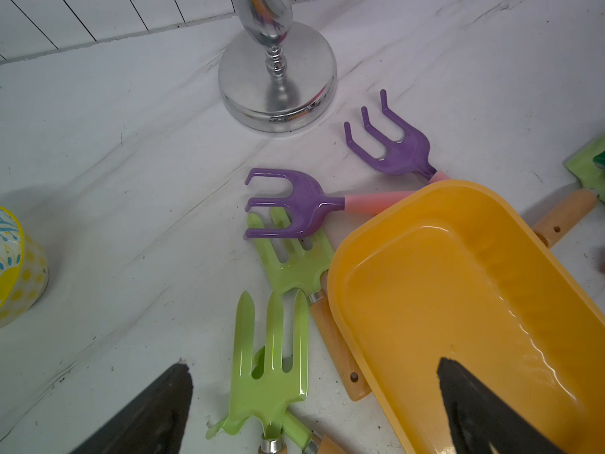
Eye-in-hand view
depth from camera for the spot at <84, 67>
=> Roughly 34.2cm
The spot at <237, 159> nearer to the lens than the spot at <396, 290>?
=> No
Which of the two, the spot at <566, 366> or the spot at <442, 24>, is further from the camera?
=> The spot at <442, 24>
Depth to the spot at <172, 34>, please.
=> Roughly 35.1cm
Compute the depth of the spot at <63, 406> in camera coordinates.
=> Roughly 22.8cm
